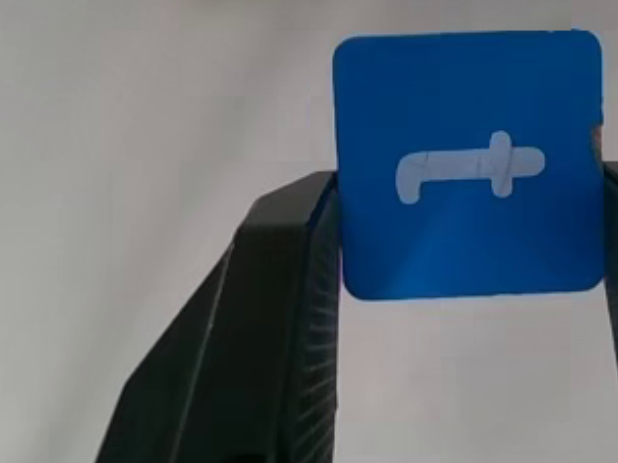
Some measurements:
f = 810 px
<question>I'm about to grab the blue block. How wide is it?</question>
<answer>~3.1 centimeters.</answer>
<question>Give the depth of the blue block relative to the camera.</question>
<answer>~9.7 centimeters.</answer>
